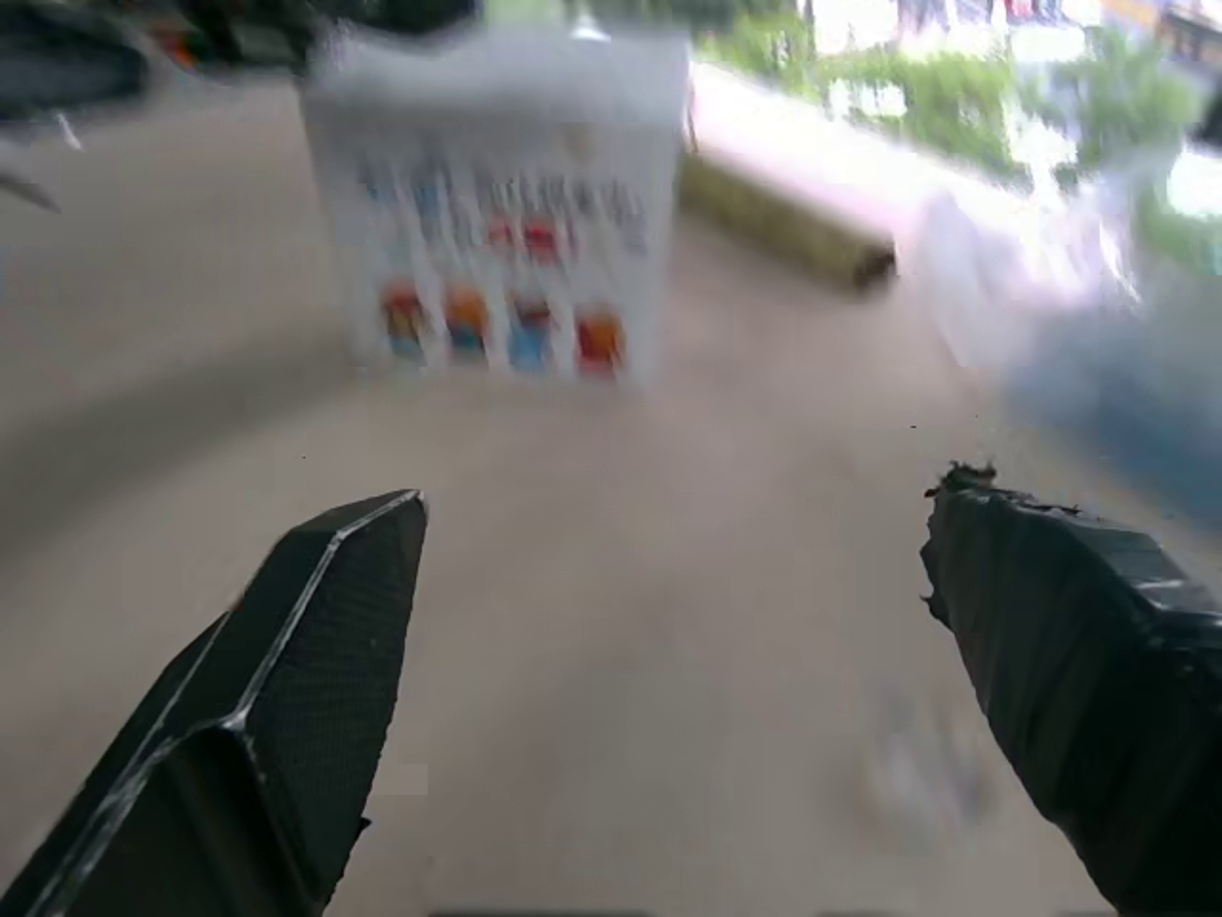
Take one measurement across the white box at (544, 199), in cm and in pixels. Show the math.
Physical size ≈ 16.6 cm
Endpoints: (316, 180), (674, 210)
Size in pixels = √((674 − 316)² + (210 − 180)²) = 359 px
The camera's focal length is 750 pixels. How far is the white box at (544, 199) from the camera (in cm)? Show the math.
Distance = focal length × physical size / size in pixels = 750 × 16.6 / 359 = 34.7 cm
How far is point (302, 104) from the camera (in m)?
0.32
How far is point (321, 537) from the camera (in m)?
0.08
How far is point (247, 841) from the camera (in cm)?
6.1
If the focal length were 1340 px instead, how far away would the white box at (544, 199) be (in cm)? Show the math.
Distance = focal length × physical size / size in pixels = 1340 × 16.6 / 359 = 62.0 cm
